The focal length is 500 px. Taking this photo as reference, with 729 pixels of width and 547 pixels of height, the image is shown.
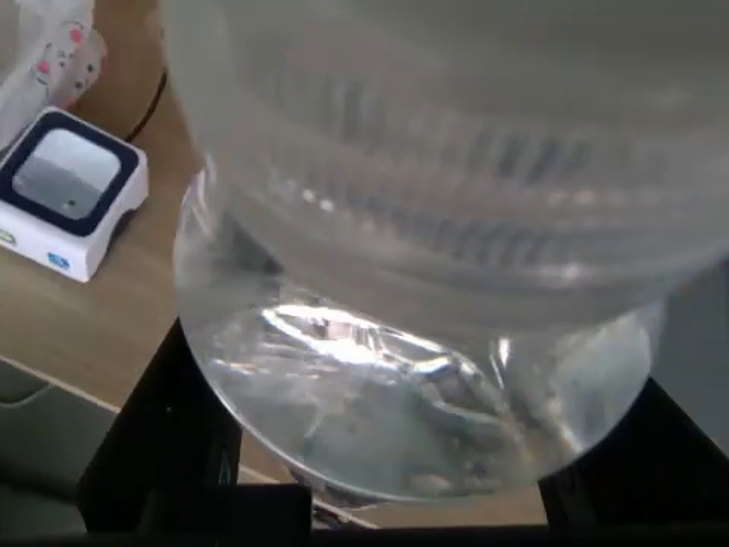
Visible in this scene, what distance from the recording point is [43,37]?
1.406 feet

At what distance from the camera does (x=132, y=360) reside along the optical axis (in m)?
0.38

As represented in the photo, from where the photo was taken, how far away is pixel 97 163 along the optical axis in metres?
0.40

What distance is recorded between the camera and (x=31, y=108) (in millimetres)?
419

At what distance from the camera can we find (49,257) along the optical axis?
0.38 meters

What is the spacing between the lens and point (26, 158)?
1.250ft
